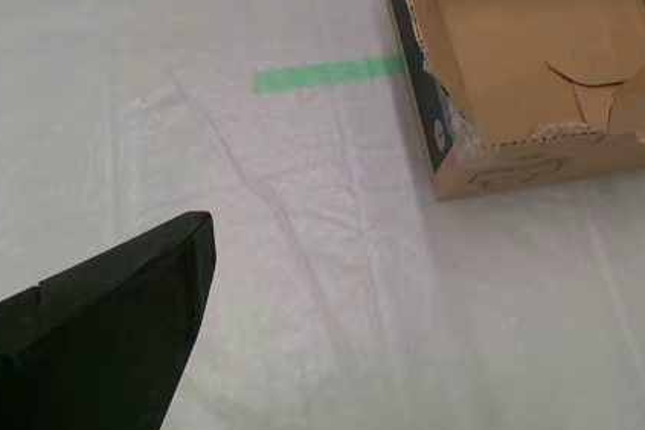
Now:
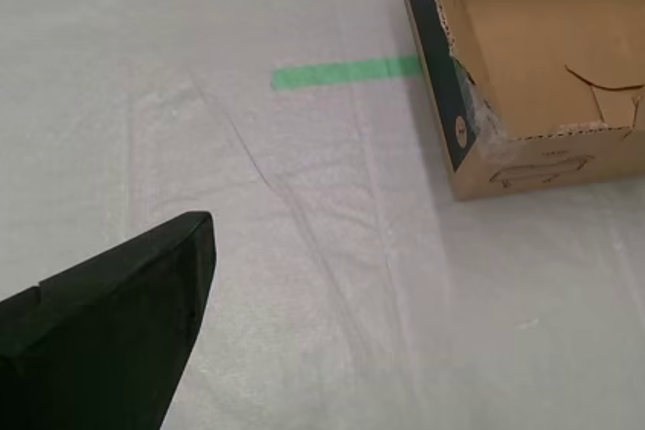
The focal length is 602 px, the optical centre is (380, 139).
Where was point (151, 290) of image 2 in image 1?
on the gripper
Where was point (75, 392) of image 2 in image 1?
on the gripper
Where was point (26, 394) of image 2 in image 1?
on the gripper
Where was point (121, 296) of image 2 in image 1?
on the gripper
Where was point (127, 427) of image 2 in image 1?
on the gripper
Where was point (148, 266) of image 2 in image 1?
on the gripper
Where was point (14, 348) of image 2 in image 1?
on the gripper
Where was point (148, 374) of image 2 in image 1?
on the gripper
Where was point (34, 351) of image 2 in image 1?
on the gripper
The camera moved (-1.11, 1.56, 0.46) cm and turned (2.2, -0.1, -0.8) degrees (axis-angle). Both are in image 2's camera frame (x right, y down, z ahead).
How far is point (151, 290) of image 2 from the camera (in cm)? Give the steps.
In image 1: it moves with the camera, so can't triangulate
Depth by eye ≈ 8.2 cm
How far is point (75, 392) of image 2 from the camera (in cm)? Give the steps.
In image 1: it moves with the camera, so can't triangulate
Depth by eye ≈ 6.7 cm
